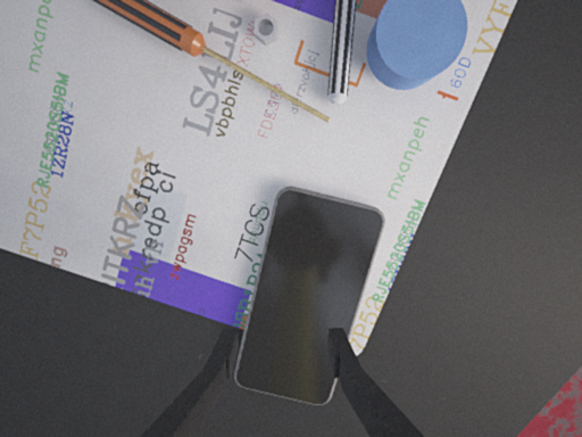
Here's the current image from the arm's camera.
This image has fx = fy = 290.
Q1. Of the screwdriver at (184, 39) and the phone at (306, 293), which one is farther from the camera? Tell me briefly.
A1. It would be the phone.

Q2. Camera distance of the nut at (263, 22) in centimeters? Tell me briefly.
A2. The depth is 16.9 cm.

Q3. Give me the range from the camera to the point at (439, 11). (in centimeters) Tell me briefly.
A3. About 14.8 cm.

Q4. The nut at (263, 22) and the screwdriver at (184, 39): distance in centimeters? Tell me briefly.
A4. My estimate is 4.5 cm.

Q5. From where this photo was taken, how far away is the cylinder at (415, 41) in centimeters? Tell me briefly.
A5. The cylinder at (415, 41) sits about 15.1 cm away.

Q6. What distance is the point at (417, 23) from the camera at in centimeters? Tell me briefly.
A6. Depth: 15.0 cm.

